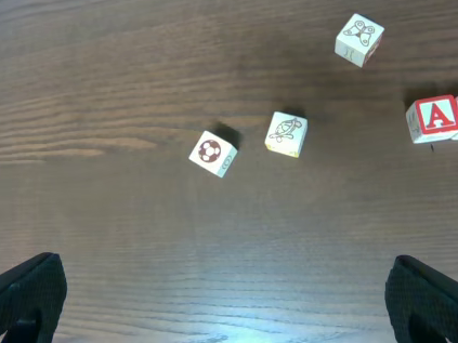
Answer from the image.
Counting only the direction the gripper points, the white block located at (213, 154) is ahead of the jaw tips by 0.210m.
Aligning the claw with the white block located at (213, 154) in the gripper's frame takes 0.008m to the left and 0.071m down.
